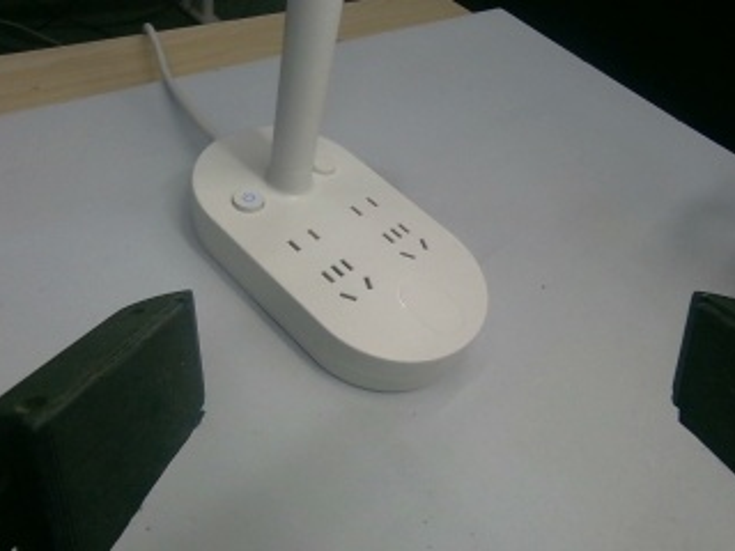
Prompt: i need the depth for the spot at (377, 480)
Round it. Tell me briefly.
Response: Roughly 8 inches from the viewpoint.

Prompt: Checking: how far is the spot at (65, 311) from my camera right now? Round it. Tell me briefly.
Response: It's about 9 inches away.

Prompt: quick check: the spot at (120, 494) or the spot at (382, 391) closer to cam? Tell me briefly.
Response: It looks like the spot at (120, 494) is nearer.

